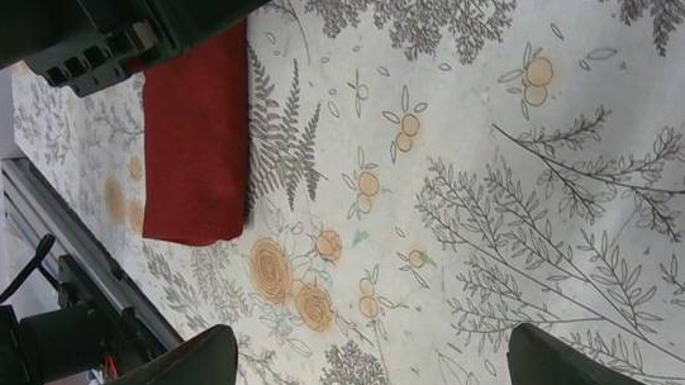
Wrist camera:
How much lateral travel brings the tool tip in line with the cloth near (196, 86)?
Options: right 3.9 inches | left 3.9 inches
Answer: left 3.9 inches
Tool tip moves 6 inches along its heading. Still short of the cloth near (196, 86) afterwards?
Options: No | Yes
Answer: Yes
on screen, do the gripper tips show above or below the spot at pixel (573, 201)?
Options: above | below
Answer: below
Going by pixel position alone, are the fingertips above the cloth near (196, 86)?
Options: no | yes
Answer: no
